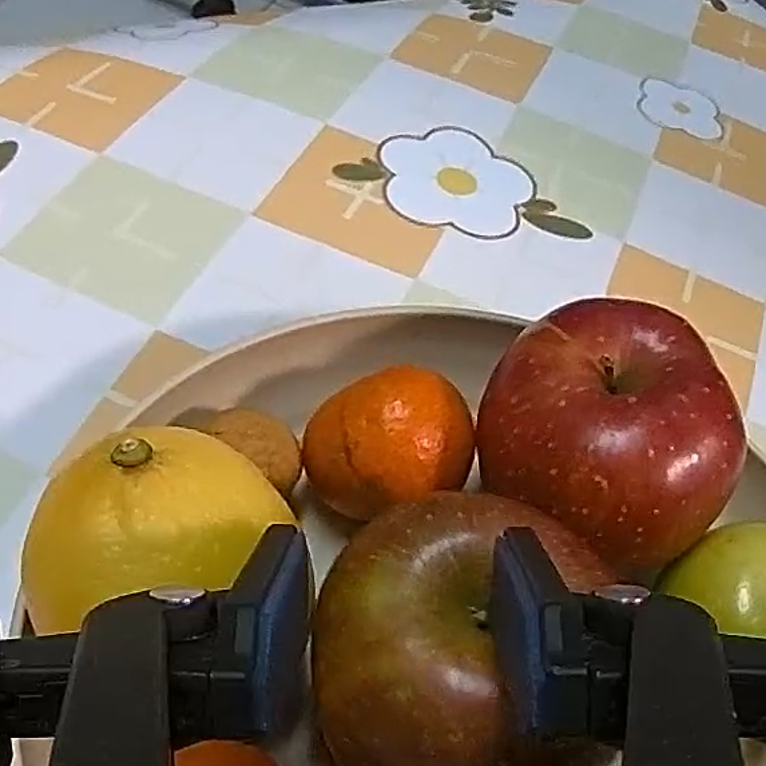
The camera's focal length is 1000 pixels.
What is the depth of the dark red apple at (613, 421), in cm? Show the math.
Real size ≈ 5.8 cm
Edge pixels: (505, 354), (731, 494)
Size in pixels = √((731 − 505)² + (494 − 354)²) = 266 px
Distance = focal length × real size / size in pixels = 1000 × 5.8 / 266 = 21.8 cm
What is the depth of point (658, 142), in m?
0.377
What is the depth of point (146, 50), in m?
0.354
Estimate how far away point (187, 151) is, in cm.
31.9
